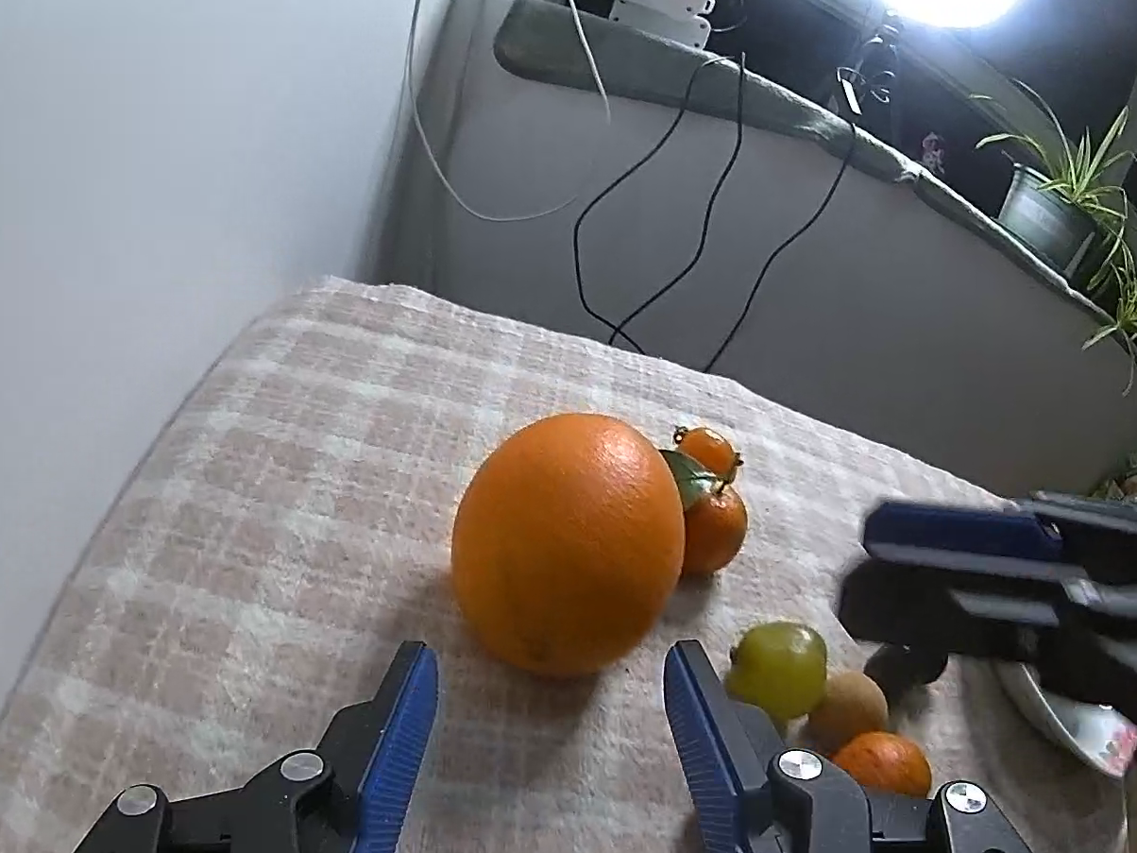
Would the big orange make it through a 1 inch-wide passage? Answer yes or no. No
Along the viewing direction, how far away is the big orange? Answer in inches. Don't use digits. Five inches
Compare the depth of the small leafy tangerine and the checked cloth; which is closer to the camera? The checked cloth
